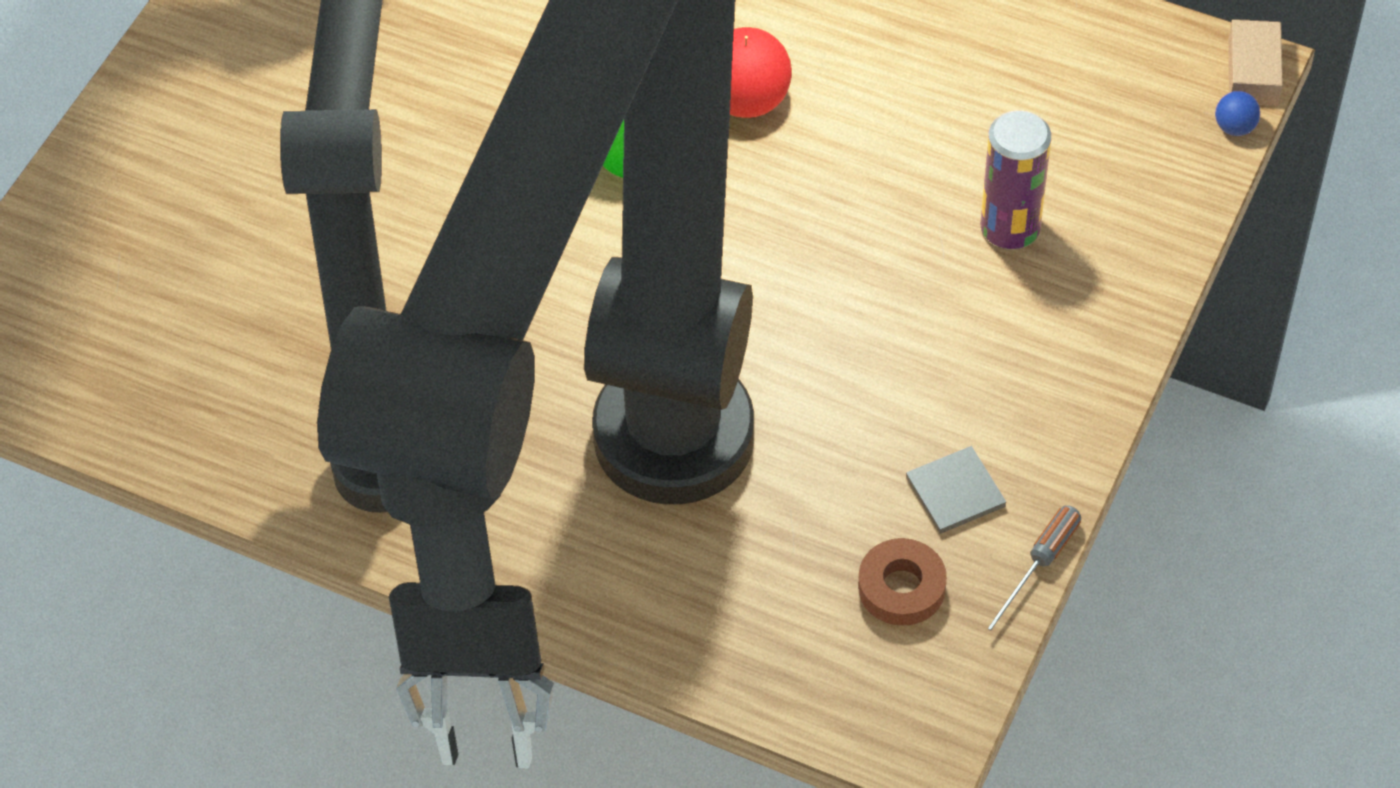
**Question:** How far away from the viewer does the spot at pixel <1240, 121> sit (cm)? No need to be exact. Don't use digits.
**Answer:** Two hundred seventy-one centimetres

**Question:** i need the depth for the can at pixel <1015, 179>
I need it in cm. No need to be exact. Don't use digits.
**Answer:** Two hundred fifty-eight centimetres

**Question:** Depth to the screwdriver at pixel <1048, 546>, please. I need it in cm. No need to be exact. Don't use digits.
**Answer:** Two hundred forty-eight centimetres

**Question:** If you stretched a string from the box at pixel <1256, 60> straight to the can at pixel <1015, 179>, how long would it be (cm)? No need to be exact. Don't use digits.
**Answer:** Thirty-one centimetres

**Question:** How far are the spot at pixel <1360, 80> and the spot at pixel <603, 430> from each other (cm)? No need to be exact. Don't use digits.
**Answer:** One hundred sixty-two centimetres

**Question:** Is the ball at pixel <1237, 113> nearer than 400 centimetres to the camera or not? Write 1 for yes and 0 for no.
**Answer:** 1

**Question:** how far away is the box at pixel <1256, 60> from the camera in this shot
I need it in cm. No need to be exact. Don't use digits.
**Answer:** Two hundred seventy-five centimetres

